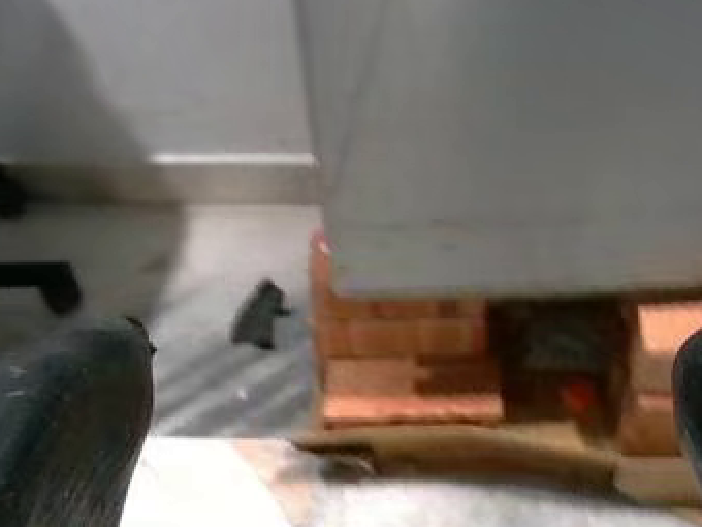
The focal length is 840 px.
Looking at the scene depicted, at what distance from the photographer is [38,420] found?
0.072 m

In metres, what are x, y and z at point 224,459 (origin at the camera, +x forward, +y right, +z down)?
(0.985, -0.149, 0.231)

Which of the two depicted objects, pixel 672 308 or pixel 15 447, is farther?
pixel 672 308

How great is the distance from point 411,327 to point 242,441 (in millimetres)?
247

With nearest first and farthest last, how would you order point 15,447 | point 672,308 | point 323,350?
1. point 15,447
2. point 672,308
3. point 323,350

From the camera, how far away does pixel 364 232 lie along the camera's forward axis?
0.810m

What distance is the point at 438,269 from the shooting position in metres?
0.833

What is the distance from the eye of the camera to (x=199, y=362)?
110.9 cm

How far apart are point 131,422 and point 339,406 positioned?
86.9 centimetres

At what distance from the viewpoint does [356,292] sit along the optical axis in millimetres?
853

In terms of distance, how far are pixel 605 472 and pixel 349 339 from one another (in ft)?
1.041

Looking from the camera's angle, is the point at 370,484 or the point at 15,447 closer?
the point at 15,447

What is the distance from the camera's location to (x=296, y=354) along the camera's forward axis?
1109 millimetres

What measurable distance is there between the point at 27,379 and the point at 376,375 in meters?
0.908

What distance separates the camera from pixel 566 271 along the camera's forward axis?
0.830 metres

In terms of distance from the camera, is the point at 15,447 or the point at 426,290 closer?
the point at 15,447

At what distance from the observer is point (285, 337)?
44.53 inches

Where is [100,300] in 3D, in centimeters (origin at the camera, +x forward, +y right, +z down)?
(121.0, -35.8, 5.4)

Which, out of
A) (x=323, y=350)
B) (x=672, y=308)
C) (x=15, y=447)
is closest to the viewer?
(x=15, y=447)

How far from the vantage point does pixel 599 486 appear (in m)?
0.899

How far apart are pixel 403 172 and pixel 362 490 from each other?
37.5cm

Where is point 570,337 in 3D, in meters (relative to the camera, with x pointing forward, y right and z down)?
(1.042, 0.273, 0.093)

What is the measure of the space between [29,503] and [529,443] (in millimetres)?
847
